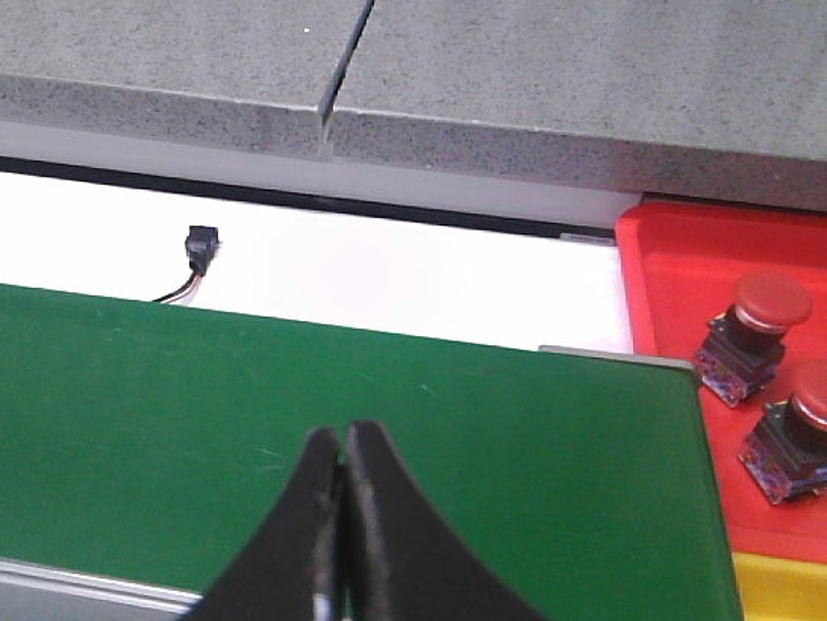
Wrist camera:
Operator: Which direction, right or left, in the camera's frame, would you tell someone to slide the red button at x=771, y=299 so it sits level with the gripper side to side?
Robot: left
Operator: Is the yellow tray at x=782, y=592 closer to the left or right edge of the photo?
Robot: right
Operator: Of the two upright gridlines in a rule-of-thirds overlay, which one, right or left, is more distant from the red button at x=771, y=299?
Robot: left
